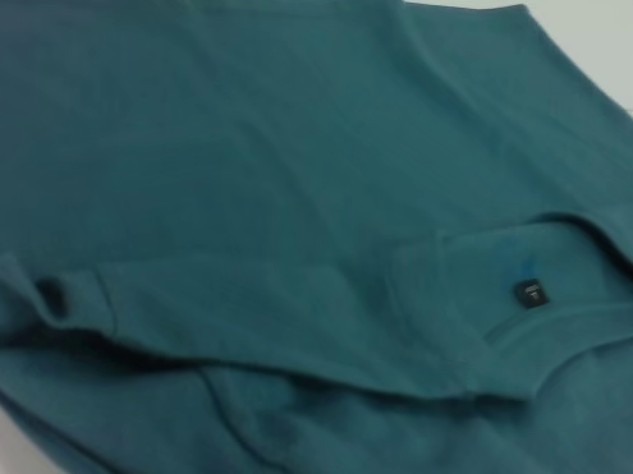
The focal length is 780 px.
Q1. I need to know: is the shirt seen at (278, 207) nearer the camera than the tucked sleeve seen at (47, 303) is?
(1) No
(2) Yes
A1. (1) No

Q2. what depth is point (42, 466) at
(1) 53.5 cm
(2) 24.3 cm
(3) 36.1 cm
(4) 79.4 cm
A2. (2) 24.3 cm

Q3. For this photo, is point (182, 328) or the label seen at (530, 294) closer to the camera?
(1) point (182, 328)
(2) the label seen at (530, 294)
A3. (1) point (182, 328)

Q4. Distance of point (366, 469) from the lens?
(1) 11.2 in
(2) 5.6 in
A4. (1) 11.2 in

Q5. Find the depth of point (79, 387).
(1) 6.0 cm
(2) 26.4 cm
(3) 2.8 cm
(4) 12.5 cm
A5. (2) 26.4 cm

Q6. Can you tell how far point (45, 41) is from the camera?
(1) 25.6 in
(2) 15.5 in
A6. (2) 15.5 in

